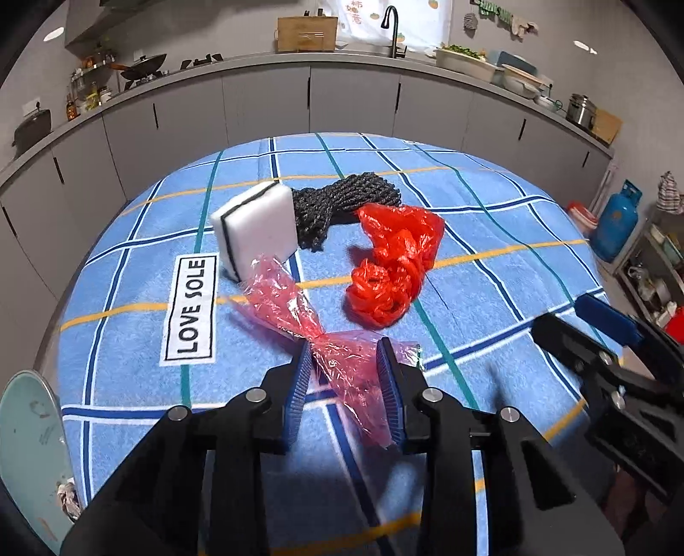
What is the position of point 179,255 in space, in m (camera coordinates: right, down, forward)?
(-0.131, -0.020, 0.183)

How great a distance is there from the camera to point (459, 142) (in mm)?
1224

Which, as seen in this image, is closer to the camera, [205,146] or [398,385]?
[398,385]

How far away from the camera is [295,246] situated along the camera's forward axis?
0.650 feet

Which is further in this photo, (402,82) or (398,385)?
(402,82)

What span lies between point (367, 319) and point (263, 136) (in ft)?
4.262

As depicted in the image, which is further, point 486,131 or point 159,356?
point 486,131

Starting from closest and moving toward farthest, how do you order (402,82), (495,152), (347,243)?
(347,243), (402,82), (495,152)

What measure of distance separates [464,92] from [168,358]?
1532 mm

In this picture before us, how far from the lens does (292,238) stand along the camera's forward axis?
190 mm

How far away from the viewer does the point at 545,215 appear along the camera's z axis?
268mm

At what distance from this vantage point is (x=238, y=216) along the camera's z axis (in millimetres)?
142

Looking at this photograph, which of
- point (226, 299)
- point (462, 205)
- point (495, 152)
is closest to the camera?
point (226, 299)

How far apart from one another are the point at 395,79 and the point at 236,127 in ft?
2.657

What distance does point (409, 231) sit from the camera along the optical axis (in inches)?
6.56

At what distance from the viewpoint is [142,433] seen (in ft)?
0.300

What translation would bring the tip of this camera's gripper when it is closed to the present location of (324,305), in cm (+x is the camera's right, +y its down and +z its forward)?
(-1.1, -1.8, 4.1)

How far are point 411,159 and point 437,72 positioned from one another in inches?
42.73

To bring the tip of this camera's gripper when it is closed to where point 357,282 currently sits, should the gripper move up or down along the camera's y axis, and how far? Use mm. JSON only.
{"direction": "up", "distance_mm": 34}

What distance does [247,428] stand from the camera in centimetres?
6.1

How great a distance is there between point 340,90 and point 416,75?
0.382 m

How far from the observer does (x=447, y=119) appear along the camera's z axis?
1128 mm

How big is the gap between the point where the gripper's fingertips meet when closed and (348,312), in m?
0.041

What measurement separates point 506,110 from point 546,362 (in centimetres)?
157.9

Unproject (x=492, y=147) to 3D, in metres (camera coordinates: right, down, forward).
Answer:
(0.894, -0.789, 1.239)

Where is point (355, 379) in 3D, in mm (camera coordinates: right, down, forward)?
(7, 50, 125)

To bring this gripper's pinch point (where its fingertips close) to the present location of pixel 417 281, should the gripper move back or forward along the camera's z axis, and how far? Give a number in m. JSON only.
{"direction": "forward", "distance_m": 0.027}
